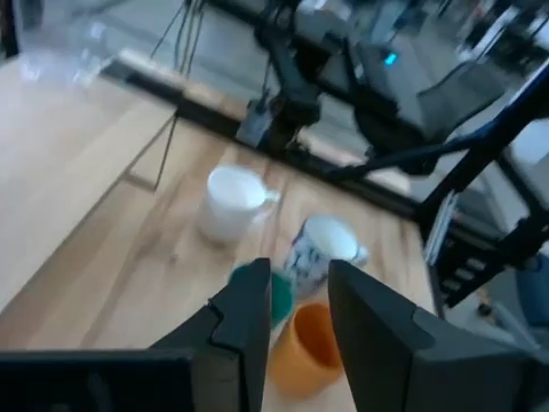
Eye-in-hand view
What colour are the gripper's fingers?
The gripper's fingers are black.
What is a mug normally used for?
Drinking hot beverages
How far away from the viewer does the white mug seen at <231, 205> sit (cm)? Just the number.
54.6
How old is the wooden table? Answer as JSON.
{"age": null, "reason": "can't tell from the photo"}
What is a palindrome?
A palindrome is a word or phrase that reads the same forwards and backwards.
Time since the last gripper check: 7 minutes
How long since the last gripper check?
7 minutes
